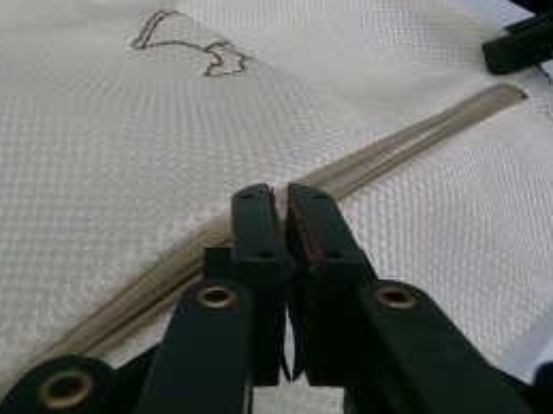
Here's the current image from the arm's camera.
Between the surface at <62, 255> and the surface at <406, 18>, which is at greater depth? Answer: the surface at <406, 18>
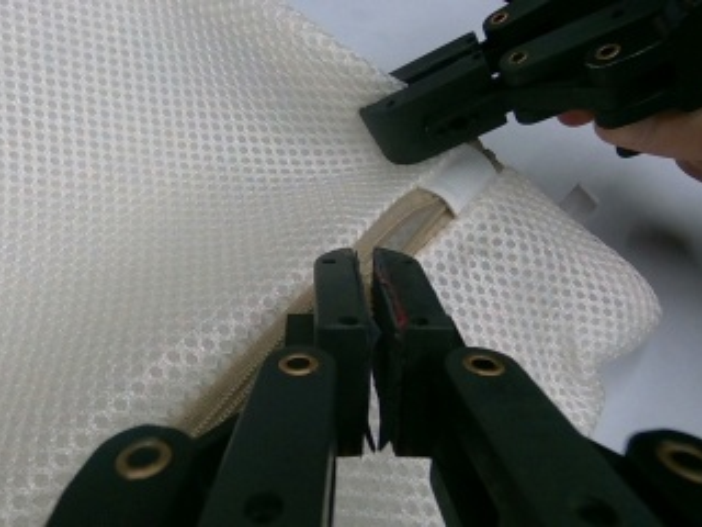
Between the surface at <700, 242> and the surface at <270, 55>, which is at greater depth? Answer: the surface at <700, 242>
